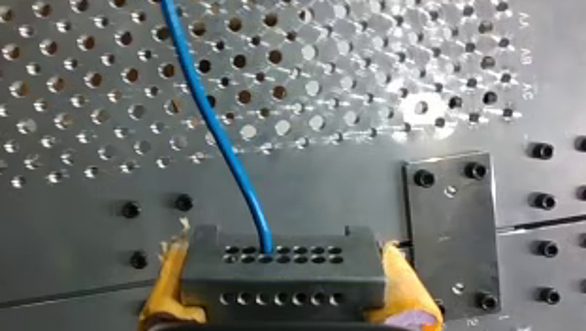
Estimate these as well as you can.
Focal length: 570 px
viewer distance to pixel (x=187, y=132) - 31.9 centimeters
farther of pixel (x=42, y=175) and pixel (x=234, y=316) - pixel (x=42, y=175)
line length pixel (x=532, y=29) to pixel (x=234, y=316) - 28.2 centimeters
